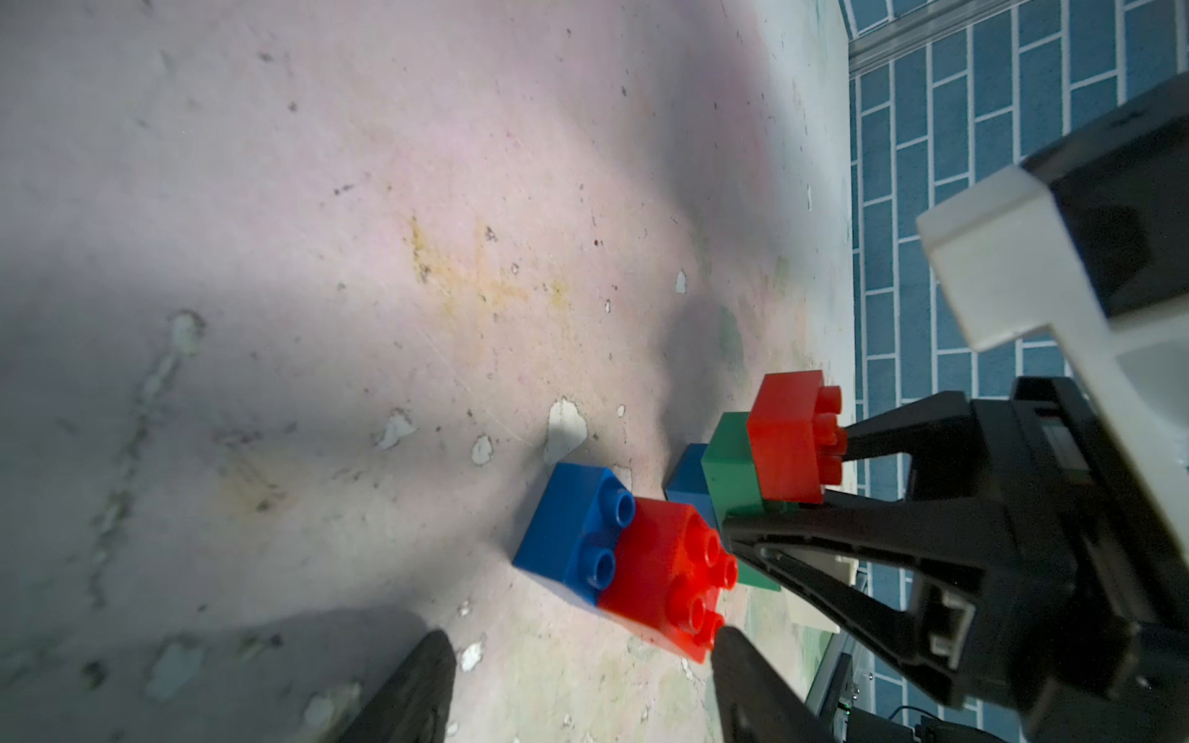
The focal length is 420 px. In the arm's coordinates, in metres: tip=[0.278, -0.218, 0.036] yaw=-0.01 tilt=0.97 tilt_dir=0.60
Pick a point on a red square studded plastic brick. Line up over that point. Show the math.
Red square studded plastic brick: pixel (663, 571)
Spot straight below the gripper: (514, 603)
Gap right in the picture ≈ 0.020 m
Gap up in the picture ≈ 0.010 m
Picture right, in the arm's axes = (cos(yaw), sin(yaw)) = (cos(-0.01), sin(-0.01)) = (1.000, -0.010)
Picture up, in the arm's axes = (-sin(yaw), cos(yaw)) = (0.010, 1.000)
Move = gap right · picture right + gap up · picture up = 0.020 · (1.000, -0.010) + 0.010 · (0.010, 1.000) = (0.020, 0.010) m
New position = tip + move = (0.278, -0.218) + (0.020, 0.010) = (0.298, -0.208) m
Distance to move = √(0.020² + 0.010²) = 0.022 m
Lined up to begin with (within 0.02 m)? 0.022 ≥ 0.02, so no
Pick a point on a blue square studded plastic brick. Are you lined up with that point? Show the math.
Blue square studded plastic brick: pixel (570, 527)
Spot straight below the gripper: (514, 603)
Gap right in the picture ≈ 0.007 m
Gap up in the picture ≈ 0.020 m
Picture right, in the arm's axes = (cos(yaw), sin(yaw)) = (cos(-0.01), sin(-0.01)) = (1.000, -0.010)
Picture up, in the arm's axes = (-sin(yaw), cos(yaw)) = (0.010, 1.000)
Move = gap right · picture right + gap up · picture up = 0.007 · (1.000, -0.010) + 0.020 · (0.010, 1.000) = (0.007, 0.020) m
New position = tip + move = (0.278, -0.218) + (0.007, 0.020) = (0.285, -0.198) m
Distance to move = √(0.007² + 0.020²) = 0.021 m
Lined up (within 0.02 m)? 0.021 ≥ 0.02, so no
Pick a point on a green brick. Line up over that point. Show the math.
Green brick: pixel (724, 450)
Spot straight below the gripper: (514, 603)
Gap right in the picture ≈ 0.081 m
Gap up in the picture ≈ 0.033 m
Picture right, in the arm's axes = (cos(yaw), sin(yaw)) = (cos(-0.01), sin(-0.01)) = (1.000, -0.010)
Picture up, in the arm's axes = (-sin(yaw), cos(yaw)) = (0.010, 1.000)
Move = gap right · picture right + gap up · picture up = 0.081 · (1.000, -0.010) + 0.033 · (0.010, 1.000) = (0.081, 0.032) m
New position = tip + move = (0.278, -0.218) + (0.081, 0.032) = (0.359, -0.186) m
Distance to move = √(0.081² + 0.032²) = 0.087 m
Lined up to begin with (within 0.02 m)? 0.087 ≥ 0.02, so no
